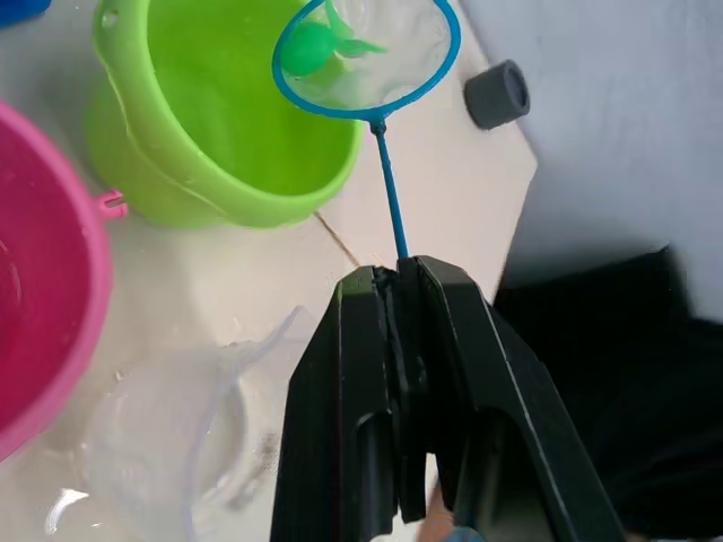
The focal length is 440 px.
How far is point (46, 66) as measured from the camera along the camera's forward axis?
0.200m

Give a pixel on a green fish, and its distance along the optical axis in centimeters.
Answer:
(307, 47), 17.3 centimeters

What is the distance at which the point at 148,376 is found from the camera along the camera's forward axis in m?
0.210

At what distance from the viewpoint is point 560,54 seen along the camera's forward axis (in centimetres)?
53.9

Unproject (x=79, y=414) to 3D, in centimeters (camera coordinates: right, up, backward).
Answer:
(-12.0, -6.3, -18.5)

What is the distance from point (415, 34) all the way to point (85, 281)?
144 mm

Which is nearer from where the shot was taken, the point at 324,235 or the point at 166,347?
the point at 166,347

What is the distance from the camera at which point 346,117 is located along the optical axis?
16.1 cm

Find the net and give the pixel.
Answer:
(367, 59)

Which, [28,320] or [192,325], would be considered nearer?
[28,320]

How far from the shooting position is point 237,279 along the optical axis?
25.6 cm

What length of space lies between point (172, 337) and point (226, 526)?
0.099 m

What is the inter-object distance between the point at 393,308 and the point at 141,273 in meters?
0.183

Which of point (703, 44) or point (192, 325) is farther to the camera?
point (703, 44)

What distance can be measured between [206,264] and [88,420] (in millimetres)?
93

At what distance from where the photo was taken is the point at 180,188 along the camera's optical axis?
0.180 meters

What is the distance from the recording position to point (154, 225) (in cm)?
22.9

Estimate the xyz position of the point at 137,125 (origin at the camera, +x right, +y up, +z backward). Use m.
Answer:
(-0.081, 0.051, -0.157)

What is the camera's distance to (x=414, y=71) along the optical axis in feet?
0.543
